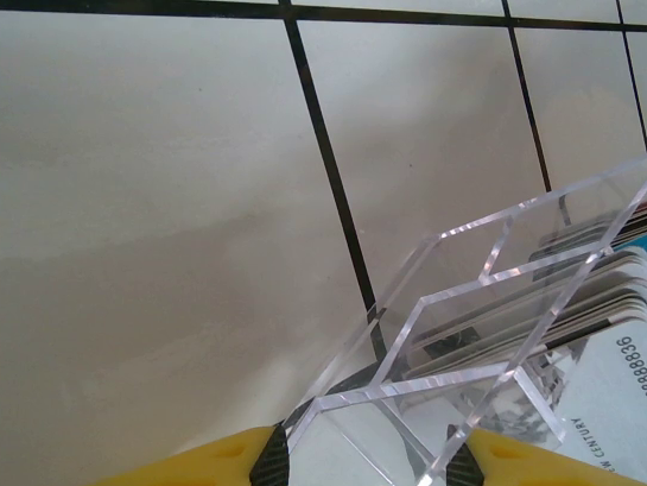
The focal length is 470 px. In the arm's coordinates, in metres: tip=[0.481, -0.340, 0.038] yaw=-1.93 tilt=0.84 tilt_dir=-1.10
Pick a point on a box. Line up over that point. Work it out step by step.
Box: at (481, 335)
Going straight down, the gripper lands at: (304, 430)
Offset right in the picture ≈ 0.022 m
Offset up in the picture ≈ 0.022 m
Picture right, in the arm's axes = (cos(yaw), sin(yaw)) = (cos(-1.93), sin(-1.93)) = (-0.352, -0.936)
Picture up, in the arm's axes = (-sin(yaw), cos(yaw)) = (0.936, -0.352)
Move = offset right × picture right + offset up × picture up = 0.022 × (-0.352, -0.936) + 0.022 × (0.936, -0.352) = (0.013, -0.028) m
New position = tip + move = (0.481, -0.340) + (0.013, -0.028) = (0.494, -0.368) m
Length of the move = √(0.013² + (-0.028)²) = 0.031 m
Lined up before the move (within 0.02 m)? 0.031 ≥ 0.02, so no
